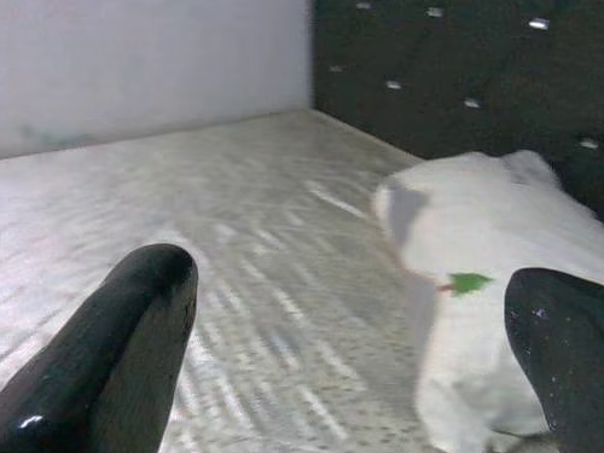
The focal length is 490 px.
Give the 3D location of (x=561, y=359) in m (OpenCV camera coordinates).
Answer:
(0.044, 0.022, 0.080)

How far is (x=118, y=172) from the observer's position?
116.0 cm

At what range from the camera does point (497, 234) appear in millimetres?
603

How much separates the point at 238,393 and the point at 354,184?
0.63 m

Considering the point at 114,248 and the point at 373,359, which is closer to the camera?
the point at 373,359

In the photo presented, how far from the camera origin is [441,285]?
0.58m

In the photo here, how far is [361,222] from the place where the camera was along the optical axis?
0.95 m

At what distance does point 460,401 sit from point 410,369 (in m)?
0.13

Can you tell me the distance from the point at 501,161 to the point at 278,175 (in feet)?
1.65

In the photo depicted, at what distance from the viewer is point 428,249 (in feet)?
2.11

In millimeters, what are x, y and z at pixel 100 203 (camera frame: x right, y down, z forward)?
(-410, -46, 1021)

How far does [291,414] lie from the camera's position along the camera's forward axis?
0.55 metres

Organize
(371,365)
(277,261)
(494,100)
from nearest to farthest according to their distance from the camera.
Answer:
(371,365) → (277,261) → (494,100)

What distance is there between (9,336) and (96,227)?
29.8 cm

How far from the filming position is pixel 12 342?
664 mm

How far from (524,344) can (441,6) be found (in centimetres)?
112.3

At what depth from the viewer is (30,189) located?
42.43 inches

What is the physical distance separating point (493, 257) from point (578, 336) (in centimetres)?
53.1

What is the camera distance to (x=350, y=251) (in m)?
0.86

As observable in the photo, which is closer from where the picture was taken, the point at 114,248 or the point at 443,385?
the point at 443,385

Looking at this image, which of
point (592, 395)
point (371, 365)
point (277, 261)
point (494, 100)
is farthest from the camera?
point (494, 100)

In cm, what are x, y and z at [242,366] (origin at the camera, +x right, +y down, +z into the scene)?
(-7.6, 17.8, 62.0)

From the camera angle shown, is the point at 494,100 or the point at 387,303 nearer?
the point at 387,303
